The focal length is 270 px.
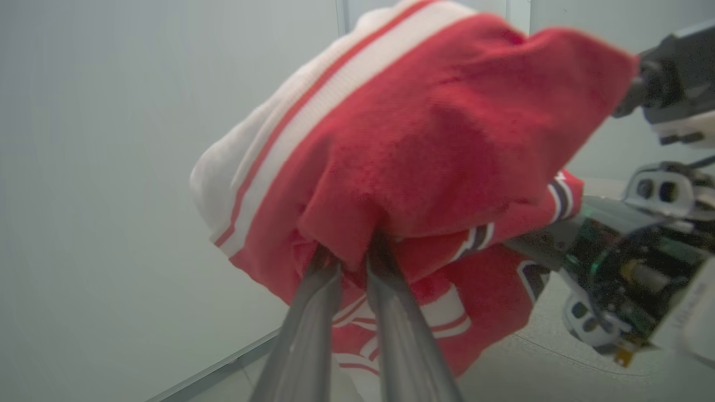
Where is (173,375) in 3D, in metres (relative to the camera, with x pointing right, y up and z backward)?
(-0.423, -0.423, -0.617)

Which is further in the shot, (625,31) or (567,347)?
(625,31)

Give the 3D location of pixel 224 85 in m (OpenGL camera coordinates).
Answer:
(-0.277, 0.231, -0.577)

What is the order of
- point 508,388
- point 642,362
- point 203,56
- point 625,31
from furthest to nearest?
point 625,31 > point 203,56 > point 508,388 > point 642,362

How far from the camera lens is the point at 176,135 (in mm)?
535

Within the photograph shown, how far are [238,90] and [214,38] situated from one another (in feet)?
0.348

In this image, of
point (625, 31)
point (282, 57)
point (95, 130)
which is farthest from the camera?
point (625, 31)

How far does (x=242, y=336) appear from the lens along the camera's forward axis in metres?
0.720

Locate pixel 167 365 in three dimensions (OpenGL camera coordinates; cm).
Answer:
(-42.8, -39.1, -60.4)

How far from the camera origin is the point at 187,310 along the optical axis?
24.12 inches

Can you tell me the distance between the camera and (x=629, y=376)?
29.1cm

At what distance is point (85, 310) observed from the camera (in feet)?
1.597

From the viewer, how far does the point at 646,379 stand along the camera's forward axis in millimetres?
285

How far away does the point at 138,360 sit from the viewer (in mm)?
563

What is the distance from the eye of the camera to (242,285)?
69.0cm

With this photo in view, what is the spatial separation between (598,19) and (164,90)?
137.0cm

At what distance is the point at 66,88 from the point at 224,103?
0.252 m

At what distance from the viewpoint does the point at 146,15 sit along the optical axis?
46.4 cm

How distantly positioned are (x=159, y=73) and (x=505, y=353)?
73.6 cm

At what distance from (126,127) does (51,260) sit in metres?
0.263

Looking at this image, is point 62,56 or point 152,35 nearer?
point 62,56

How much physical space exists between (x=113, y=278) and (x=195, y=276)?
0.149m

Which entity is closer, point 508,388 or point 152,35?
point 508,388
